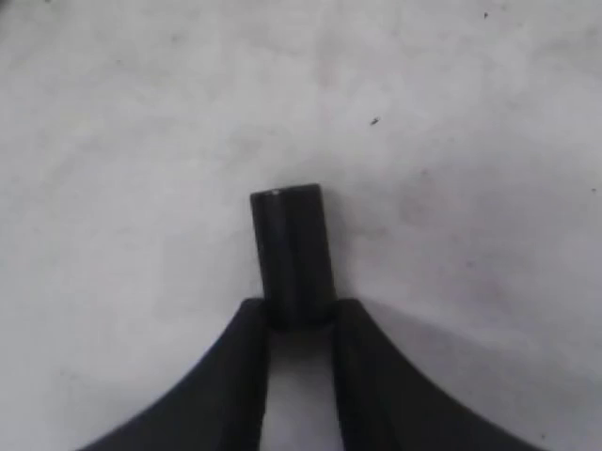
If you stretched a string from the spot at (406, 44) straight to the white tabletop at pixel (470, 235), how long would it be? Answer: 4.9 cm
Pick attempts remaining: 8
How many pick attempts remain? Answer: There are 8 pick attempts remaining.
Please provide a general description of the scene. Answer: A small black object with a roughly rectangular outline rests on a pale surface marked with a few dark specks. Two dark gripper fingers extend from the bottom of the image towards its lower end. The image is somewhat blurred, and a dark shape is partly visible in the upper left corner.
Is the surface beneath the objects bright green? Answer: No, the surface is a pale whitish grey.
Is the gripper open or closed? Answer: The gripper is partly open, with a visible gap between its two fingers.
